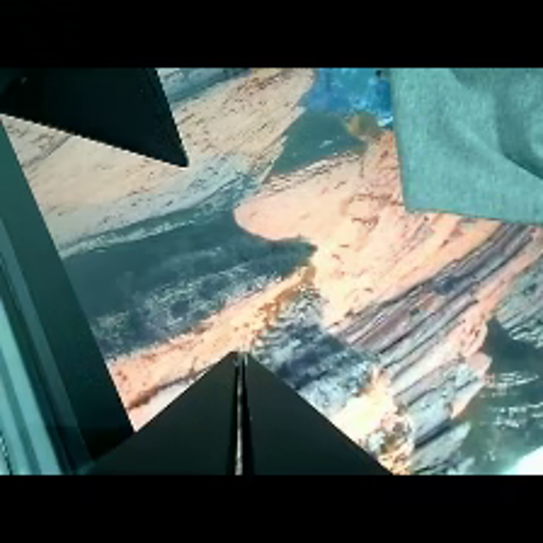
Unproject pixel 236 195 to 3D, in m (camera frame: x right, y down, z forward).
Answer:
(0.001, -0.113, 0.591)

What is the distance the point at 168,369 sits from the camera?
0.502 metres

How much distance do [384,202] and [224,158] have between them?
0.602ft

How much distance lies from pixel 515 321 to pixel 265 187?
27.3 cm

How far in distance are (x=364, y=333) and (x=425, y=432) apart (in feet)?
0.323

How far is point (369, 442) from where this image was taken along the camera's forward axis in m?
0.436

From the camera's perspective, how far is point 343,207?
1.833 ft

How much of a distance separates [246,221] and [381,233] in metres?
0.136

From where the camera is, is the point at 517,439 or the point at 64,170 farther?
the point at 64,170

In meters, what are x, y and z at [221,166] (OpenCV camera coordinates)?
(-0.016, -0.149, 0.614)

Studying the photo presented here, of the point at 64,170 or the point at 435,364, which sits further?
the point at 64,170

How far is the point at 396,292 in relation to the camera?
50.2 centimetres

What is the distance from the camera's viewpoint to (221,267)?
0.548 metres

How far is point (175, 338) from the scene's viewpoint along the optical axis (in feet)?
1.697

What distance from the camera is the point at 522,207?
1.679 ft

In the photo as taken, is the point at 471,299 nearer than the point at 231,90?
Yes

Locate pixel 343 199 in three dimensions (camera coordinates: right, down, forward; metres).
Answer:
(0.109, -0.102, 0.563)

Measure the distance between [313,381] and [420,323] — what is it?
106 millimetres

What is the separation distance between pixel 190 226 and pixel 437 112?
27.9 cm

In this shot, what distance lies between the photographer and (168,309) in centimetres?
53.5

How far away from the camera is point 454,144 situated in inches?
21.81
